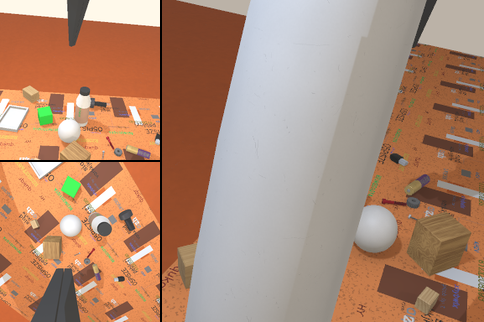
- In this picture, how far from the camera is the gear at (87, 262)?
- about 43.8 cm
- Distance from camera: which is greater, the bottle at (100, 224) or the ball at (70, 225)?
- the ball
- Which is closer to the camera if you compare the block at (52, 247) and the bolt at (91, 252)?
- the block
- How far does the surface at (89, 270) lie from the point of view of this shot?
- about 45.8 cm
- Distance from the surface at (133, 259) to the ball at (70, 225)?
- about 27.5 cm
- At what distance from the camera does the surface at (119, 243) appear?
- about 42.3 cm
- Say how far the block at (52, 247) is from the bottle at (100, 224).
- about 16.4 cm
